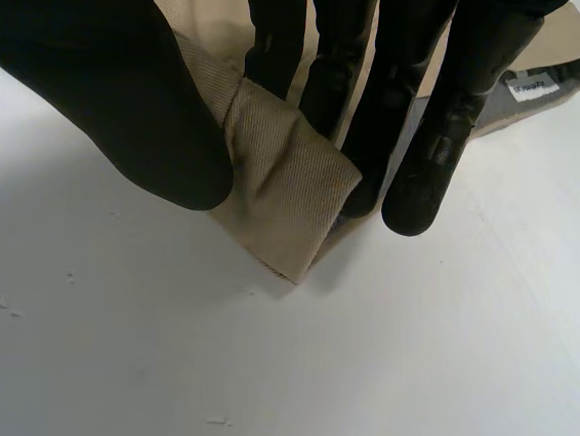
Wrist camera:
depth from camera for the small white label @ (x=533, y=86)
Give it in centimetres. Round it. 28cm
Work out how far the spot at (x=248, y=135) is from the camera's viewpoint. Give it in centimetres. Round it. 12cm
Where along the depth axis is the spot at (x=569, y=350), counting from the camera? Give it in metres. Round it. 0.20m
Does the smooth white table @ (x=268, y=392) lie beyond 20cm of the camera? no
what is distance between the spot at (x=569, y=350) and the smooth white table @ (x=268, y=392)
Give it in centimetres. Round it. 17cm
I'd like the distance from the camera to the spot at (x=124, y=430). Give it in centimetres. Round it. 11cm
